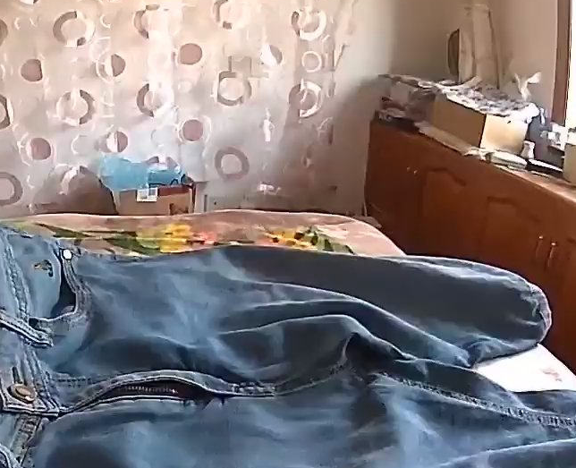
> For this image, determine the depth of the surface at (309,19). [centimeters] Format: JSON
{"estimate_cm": 218.9}
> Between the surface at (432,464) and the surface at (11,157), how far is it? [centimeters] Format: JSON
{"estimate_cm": 202.3}
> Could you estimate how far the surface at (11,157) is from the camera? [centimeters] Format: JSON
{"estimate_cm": 192.8}
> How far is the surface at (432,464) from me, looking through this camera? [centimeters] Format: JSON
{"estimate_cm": 31.9}
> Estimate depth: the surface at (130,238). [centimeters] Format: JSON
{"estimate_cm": 138.2}
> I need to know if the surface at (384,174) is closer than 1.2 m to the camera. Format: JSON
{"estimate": false}
